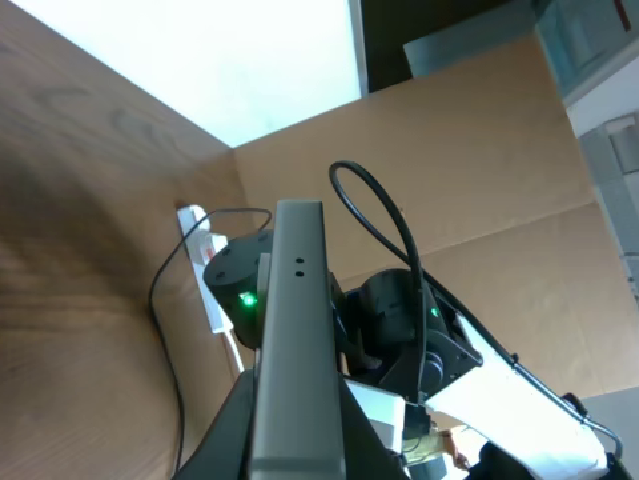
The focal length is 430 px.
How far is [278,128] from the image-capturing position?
107.6cm

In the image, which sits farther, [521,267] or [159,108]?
[521,267]

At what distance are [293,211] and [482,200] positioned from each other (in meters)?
0.932

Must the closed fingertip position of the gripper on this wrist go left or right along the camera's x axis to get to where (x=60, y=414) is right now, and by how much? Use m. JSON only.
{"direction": "left", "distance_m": 0.210}

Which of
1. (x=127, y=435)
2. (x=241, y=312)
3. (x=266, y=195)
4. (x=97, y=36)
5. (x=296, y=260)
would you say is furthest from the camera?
(x=266, y=195)

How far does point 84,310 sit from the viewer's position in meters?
0.413

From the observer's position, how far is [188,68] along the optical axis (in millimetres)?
693

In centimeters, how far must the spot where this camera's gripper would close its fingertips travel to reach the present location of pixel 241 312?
16.2

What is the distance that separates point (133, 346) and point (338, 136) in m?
0.721

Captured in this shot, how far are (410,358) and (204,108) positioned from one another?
74.1cm

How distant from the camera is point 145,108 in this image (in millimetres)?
697

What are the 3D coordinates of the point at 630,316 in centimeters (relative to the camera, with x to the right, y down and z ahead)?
(65.4, 16.1, 92.6)

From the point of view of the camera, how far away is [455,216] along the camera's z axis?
0.986 meters

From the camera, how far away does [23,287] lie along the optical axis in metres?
0.350

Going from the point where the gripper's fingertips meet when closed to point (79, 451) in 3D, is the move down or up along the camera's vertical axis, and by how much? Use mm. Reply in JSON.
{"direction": "down", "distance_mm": 144}

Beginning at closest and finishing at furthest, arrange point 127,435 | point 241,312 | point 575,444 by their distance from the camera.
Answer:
point 241,312
point 575,444
point 127,435

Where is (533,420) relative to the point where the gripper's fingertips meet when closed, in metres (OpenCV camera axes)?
(0.161, 0.099, 0.226)

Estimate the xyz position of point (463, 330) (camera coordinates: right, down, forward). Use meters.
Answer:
(0.101, 0.063, 0.308)

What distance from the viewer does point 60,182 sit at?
438mm

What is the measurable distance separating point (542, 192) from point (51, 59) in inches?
36.68

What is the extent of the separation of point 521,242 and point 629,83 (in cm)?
160.8

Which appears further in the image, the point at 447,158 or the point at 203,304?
the point at 447,158

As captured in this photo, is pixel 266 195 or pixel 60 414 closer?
pixel 60 414

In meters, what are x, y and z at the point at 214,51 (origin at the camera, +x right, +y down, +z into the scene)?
(-0.163, -0.293, 0.666)

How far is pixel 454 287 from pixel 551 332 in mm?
223

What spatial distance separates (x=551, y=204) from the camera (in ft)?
3.130

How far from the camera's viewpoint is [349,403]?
7.9 centimetres
